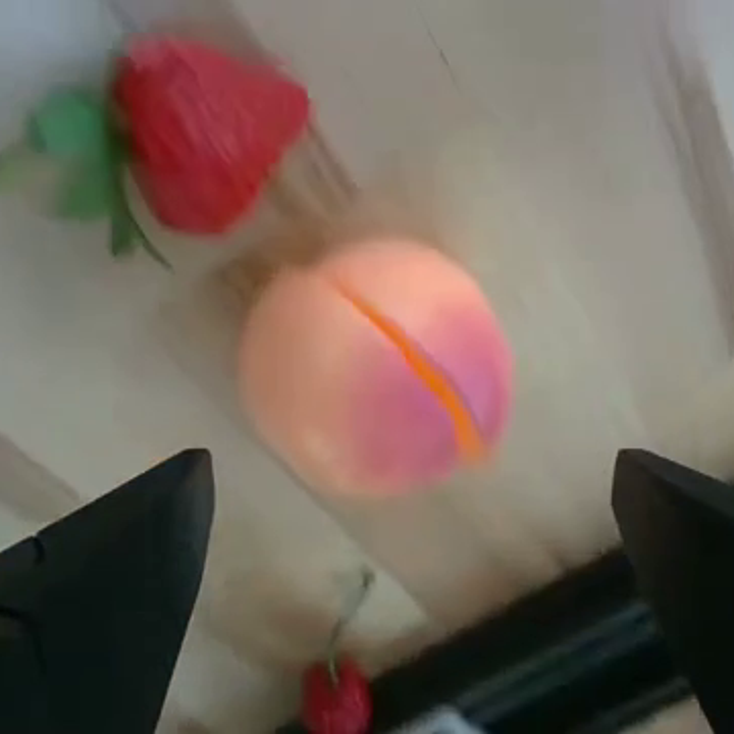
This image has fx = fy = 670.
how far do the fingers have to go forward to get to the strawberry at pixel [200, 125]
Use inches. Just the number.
0.5
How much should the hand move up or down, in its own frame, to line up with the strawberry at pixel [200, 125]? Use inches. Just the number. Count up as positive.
2.1
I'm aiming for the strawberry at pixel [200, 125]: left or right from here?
left
